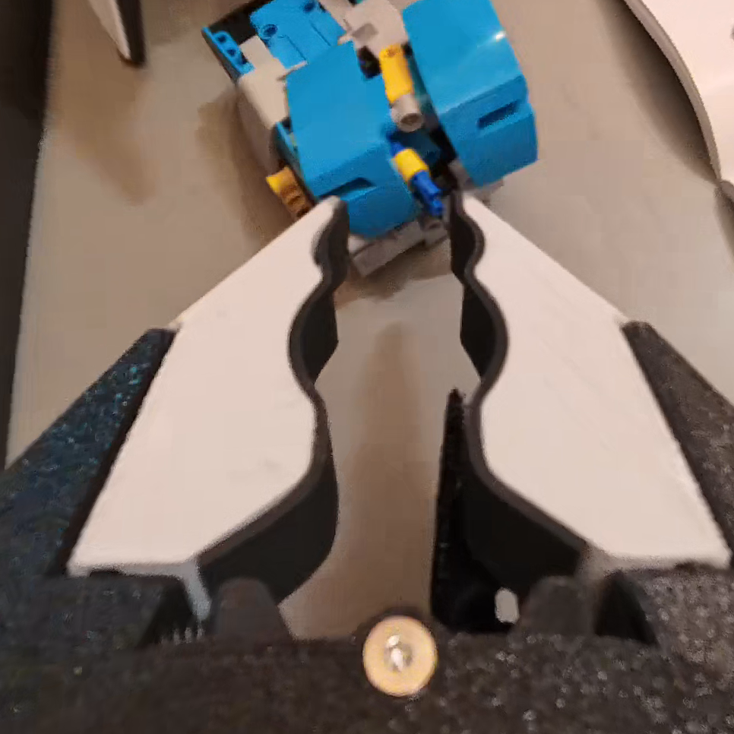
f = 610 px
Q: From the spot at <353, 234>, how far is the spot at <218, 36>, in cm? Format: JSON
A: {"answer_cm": 9.0}
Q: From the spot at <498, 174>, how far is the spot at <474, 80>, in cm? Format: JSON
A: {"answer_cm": 2.9}
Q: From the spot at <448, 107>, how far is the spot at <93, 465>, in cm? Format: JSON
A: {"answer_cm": 11.6}
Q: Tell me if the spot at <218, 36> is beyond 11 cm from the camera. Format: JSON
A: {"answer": true}
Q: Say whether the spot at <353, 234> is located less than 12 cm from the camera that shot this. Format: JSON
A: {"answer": false}
